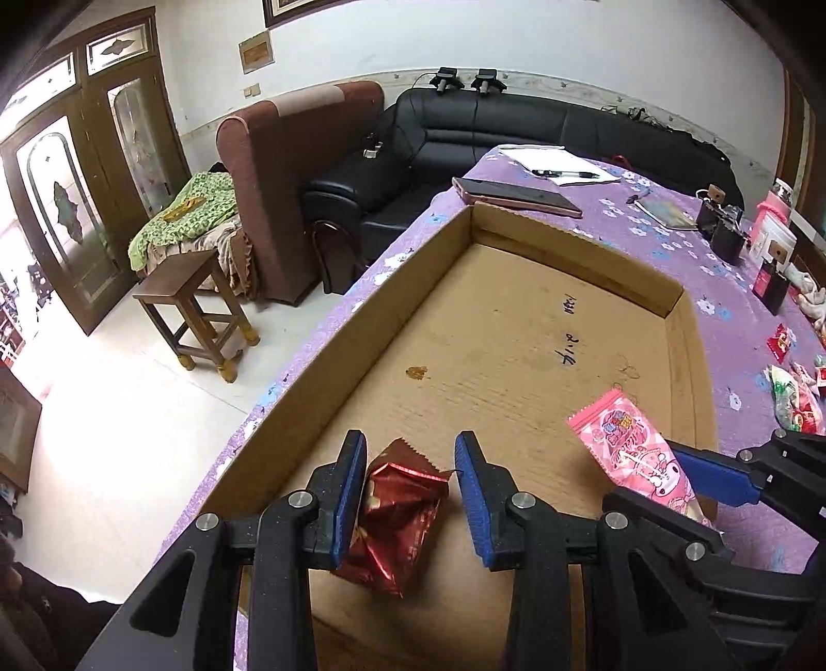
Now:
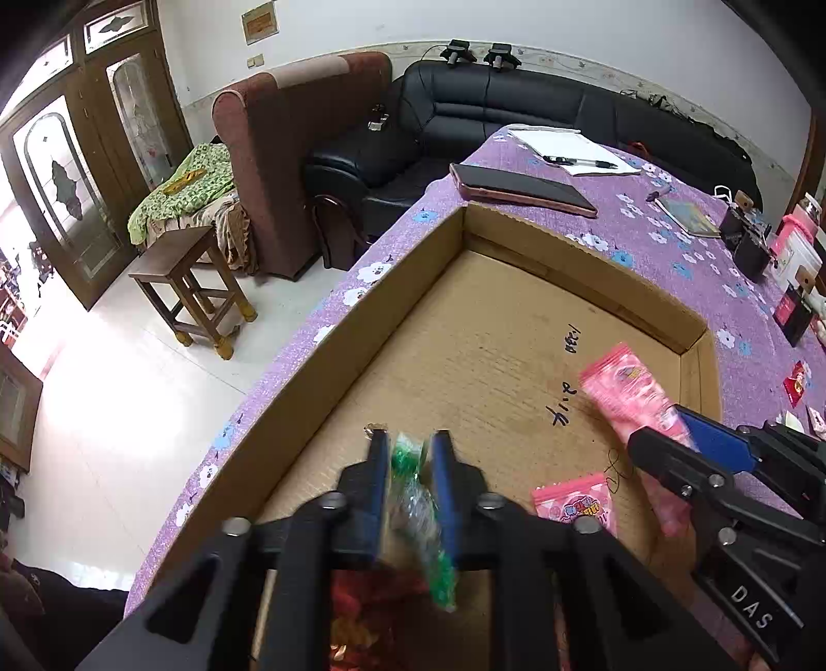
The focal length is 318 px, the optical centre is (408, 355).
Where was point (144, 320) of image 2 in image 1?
[146, 345]
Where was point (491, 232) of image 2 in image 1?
[495, 225]
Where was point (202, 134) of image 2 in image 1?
[199, 164]
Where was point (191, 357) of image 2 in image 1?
[194, 381]
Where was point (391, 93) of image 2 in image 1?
[384, 122]
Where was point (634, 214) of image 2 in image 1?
[615, 214]
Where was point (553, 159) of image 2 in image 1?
[540, 172]
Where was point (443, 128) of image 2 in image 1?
[435, 153]
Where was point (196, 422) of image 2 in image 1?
[200, 444]
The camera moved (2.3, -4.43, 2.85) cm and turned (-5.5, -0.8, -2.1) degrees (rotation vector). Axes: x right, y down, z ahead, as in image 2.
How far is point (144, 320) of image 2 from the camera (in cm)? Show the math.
Same point in image 1: (146, 345)
Lens distortion: too large to triangulate
Depth by eye: about 136.5 cm
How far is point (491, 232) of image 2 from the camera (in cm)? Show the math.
Same point in image 1: (495, 225)
Lens distortion: too large to triangulate
Depth by eye: about 20.7 cm
